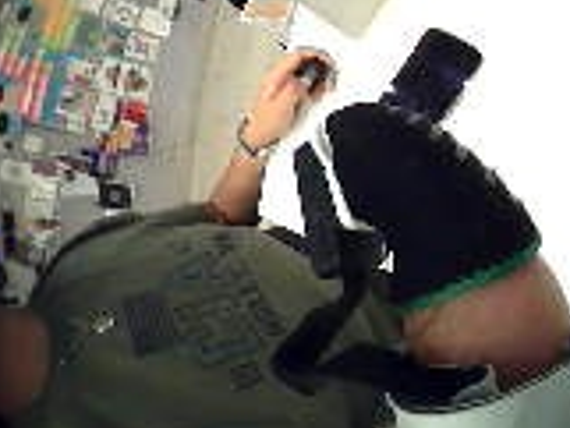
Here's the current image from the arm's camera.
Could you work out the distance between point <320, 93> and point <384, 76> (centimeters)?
9.5 centimeters
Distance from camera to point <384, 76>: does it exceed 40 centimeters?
Nope
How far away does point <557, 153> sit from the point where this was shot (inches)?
6.1 inches
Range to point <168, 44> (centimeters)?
222.0 centimeters
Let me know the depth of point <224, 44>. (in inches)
90.7 inches
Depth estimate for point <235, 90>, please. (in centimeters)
218.2 centimeters
